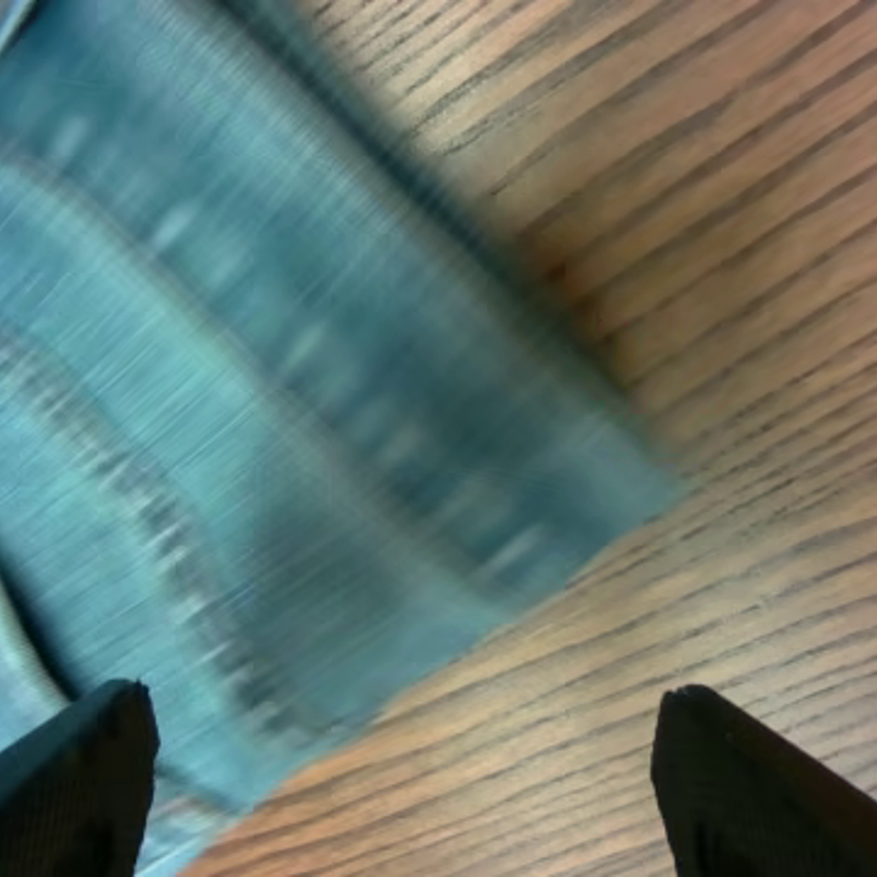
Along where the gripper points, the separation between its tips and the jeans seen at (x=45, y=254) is 109 mm.
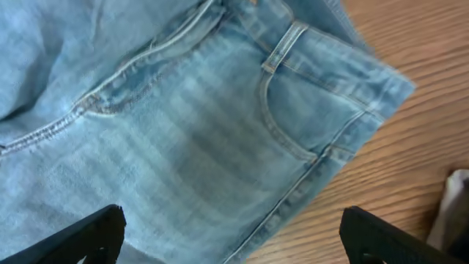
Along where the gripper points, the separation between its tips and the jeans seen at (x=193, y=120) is 134 mm.
